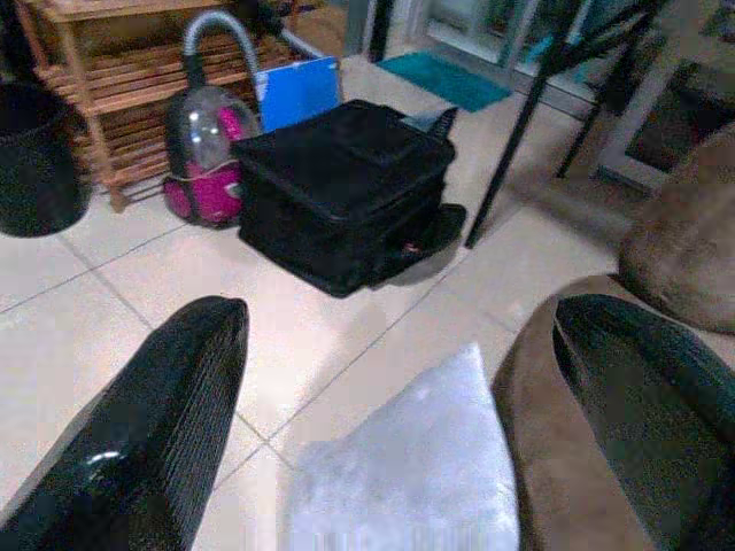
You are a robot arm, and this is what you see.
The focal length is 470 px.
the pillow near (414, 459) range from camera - 19 in.
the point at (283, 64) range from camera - 50 in.
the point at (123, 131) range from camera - 44 in.
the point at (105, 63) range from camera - 40 in.
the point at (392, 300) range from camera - 43 in.
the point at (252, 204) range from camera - 41 in.
